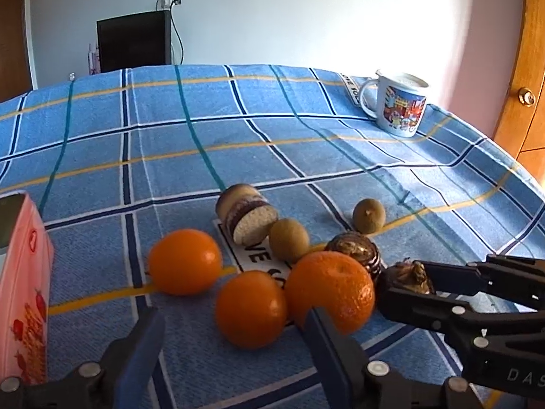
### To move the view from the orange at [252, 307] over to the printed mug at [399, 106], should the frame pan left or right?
right

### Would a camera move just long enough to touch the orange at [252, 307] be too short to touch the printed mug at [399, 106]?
yes

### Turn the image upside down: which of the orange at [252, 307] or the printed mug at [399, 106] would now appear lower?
the printed mug

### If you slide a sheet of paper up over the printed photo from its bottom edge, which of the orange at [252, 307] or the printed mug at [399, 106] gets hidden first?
the orange

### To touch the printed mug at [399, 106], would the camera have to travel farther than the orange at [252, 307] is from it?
yes

